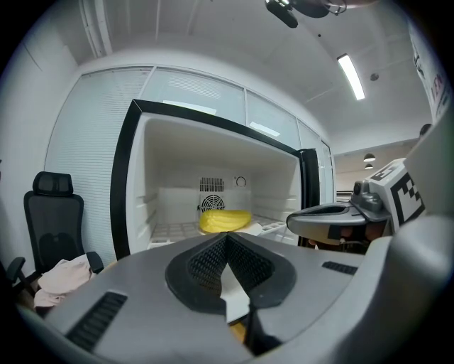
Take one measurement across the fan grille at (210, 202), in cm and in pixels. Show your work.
Real size: about 7.5 cm
Opposite edges: (201, 204), (222, 201)
Size in pixels = sqrt((222 - 201)^2 + (204 - 201)^2) = 21 px
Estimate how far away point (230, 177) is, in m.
0.402
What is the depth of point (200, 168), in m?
0.346
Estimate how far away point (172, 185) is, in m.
0.302
